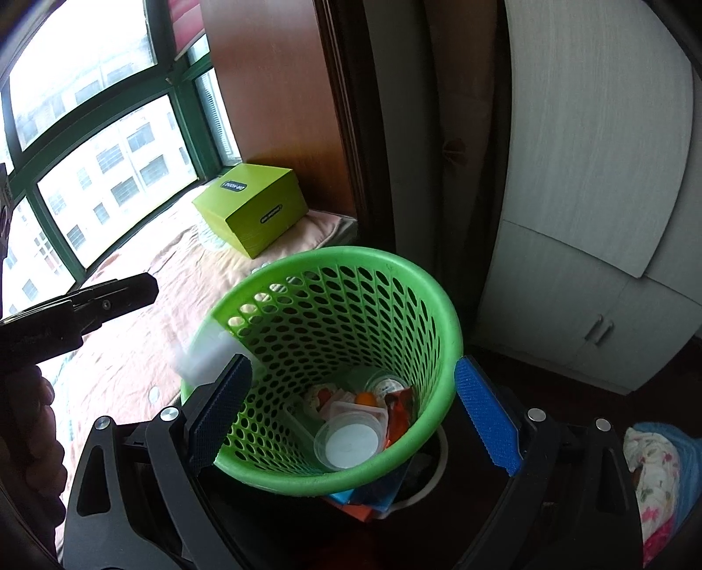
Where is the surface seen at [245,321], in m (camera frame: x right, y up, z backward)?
(-0.135, -0.048, -0.318)

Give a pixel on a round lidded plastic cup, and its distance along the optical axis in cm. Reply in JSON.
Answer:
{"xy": [349, 444], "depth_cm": 31.6}

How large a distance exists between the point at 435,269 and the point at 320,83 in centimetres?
67.4

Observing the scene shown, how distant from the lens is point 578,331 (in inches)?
20.73

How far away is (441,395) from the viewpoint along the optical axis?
169 millimetres

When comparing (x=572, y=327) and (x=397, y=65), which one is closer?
(x=397, y=65)

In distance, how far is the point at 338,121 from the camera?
0.33m

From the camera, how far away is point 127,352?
12.64 inches

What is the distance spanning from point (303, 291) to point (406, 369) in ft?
0.60

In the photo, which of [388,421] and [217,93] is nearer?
[388,421]

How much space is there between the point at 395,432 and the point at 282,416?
171mm

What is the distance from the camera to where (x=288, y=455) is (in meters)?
0.29

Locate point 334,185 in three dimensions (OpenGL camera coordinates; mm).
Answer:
(-31, 160, -422)

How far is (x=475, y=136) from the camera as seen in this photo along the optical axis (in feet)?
1.64

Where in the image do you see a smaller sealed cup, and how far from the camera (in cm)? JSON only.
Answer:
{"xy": [385, 386], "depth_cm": 39.6}

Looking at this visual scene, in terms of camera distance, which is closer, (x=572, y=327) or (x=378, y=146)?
(x=378, y=146)

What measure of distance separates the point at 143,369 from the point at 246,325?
190 mm

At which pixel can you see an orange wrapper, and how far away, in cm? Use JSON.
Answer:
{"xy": [399, 416], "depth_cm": 31.4}

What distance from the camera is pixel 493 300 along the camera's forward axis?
669mm

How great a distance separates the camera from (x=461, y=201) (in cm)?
64.5
